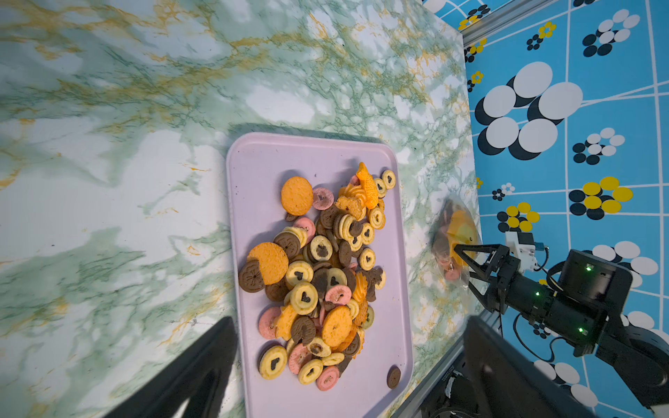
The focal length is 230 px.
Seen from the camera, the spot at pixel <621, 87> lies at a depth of 48.2 centimeters.
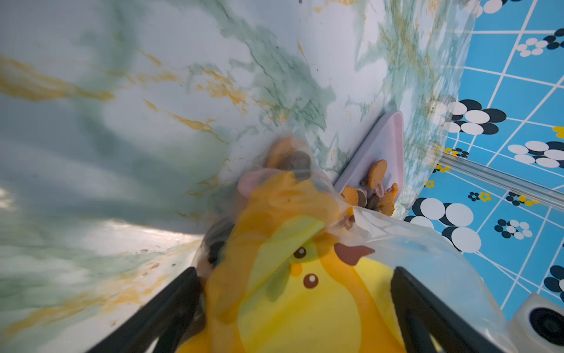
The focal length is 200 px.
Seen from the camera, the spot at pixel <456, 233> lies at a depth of 70.6 centimeters.
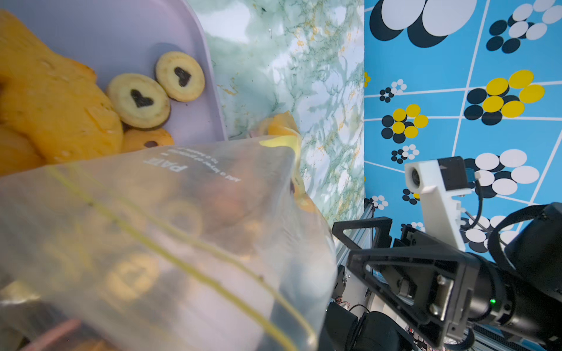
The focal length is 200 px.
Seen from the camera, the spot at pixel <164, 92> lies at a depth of 13.0 centimeters.
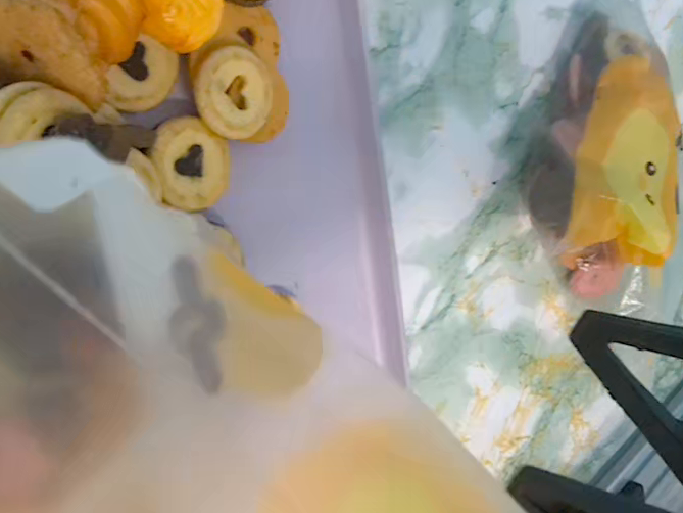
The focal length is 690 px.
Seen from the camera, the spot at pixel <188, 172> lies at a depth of 24.7 centimeters.
